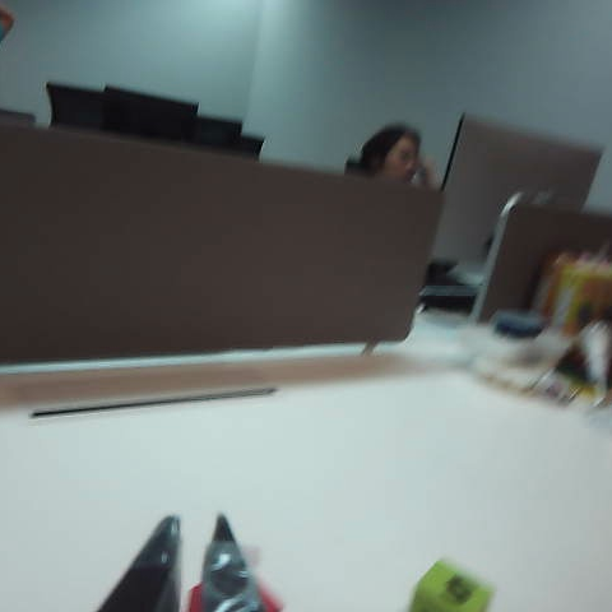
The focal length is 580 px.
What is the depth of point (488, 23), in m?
3.663
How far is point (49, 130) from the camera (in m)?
0.748
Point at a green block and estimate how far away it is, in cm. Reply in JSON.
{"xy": [444, 589], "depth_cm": 47.9}
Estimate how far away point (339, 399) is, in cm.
95.6
